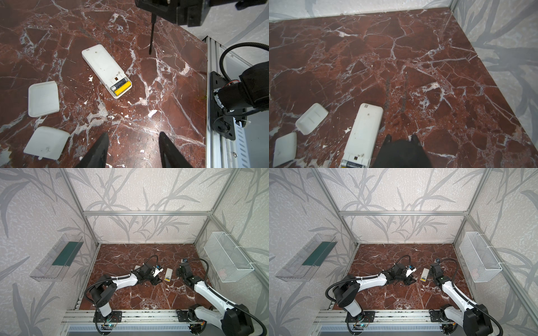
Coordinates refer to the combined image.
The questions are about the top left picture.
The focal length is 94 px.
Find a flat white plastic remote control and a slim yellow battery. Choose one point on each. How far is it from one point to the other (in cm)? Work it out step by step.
Flat white plastic remote control: at (101, 65), depth ≈ 21.2 cm
Slim yellow battery: at (122, 89), depth ≈ 21.1 cm
Offset across the image ≈ 6.8 cm
Depth offset = 21.2 - 21.1 = 0.1 cm
Total distance = sqrt(offset across the image^2 + depth offset^2) = sqrt(6.8^2 + 0.1^2) = 6.8 cm
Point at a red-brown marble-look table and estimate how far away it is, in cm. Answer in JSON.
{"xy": [167, 90], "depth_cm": 26.0}
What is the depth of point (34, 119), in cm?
15.7
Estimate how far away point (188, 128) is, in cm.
23.3
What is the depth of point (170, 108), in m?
0.240
